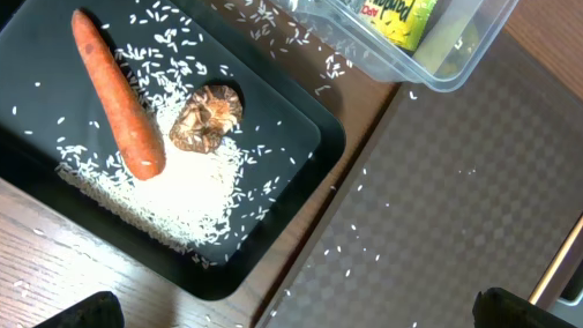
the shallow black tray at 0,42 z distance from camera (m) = 0.28
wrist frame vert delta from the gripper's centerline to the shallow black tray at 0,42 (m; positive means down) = -0.04
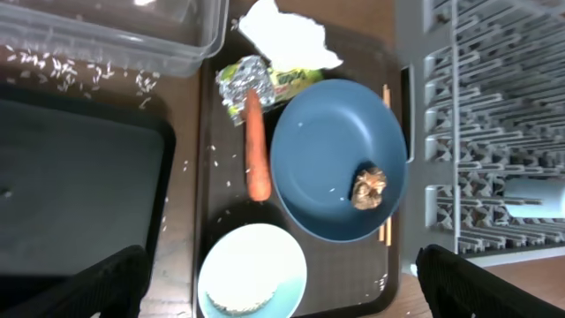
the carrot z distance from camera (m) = 0.27
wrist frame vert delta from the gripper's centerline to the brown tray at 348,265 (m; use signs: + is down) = 0.24
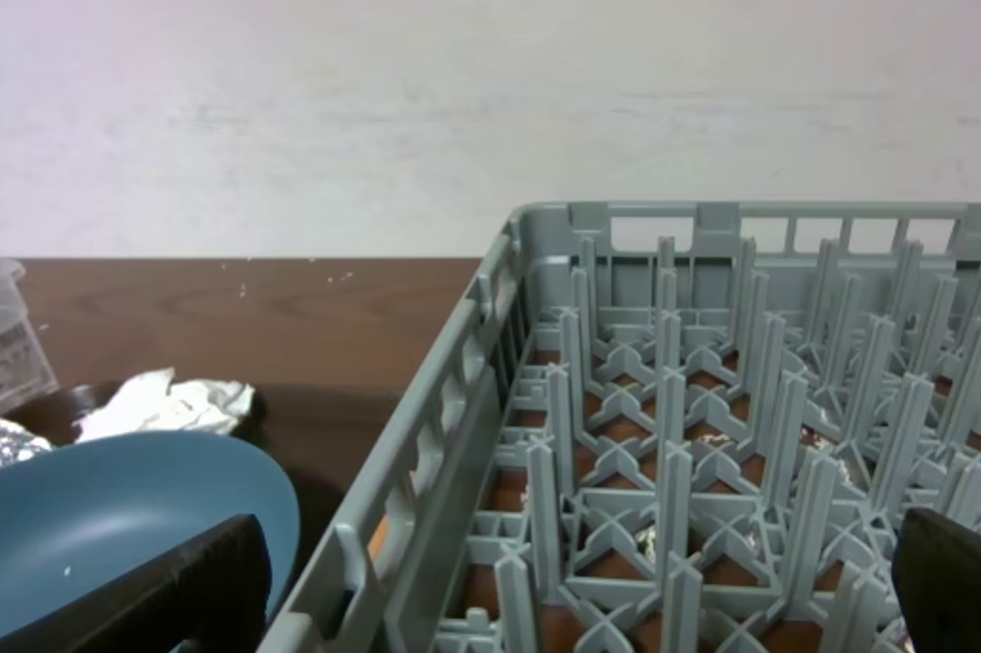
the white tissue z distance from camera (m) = 0.38
